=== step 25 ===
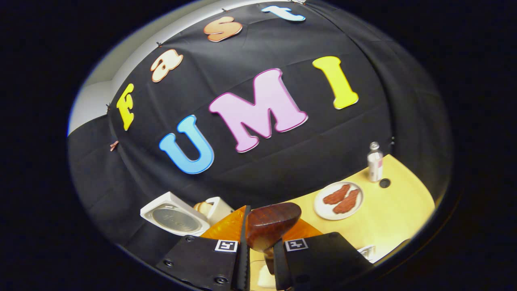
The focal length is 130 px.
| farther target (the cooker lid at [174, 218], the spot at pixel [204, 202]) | The spot at pixel [204, 202]. |
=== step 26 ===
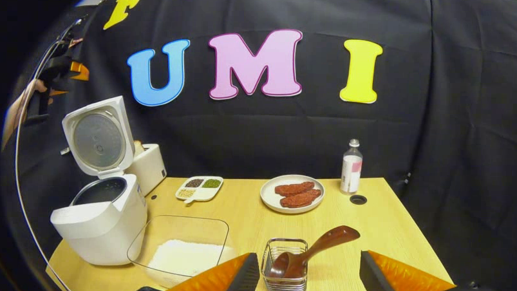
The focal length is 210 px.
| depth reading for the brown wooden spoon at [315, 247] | 23.7 cm. |
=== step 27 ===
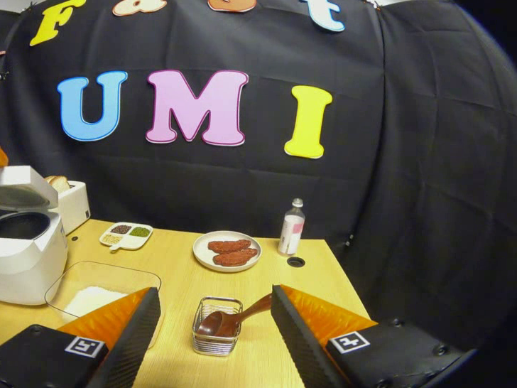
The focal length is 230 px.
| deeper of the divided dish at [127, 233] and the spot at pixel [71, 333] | The divided dish at [127, 233]. |
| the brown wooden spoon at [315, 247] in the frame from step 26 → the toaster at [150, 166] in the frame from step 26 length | 71.0 cm. |
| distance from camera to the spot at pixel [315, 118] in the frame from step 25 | 51.6 cm. |
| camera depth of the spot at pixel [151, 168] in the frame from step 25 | 60.3 cm. |
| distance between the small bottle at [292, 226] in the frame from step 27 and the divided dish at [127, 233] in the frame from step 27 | 51.9 cm. |
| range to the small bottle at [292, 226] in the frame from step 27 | 63.6 cm. |
